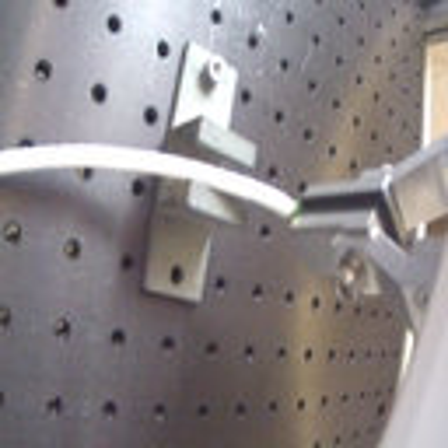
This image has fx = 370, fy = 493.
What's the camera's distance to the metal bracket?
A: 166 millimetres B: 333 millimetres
A
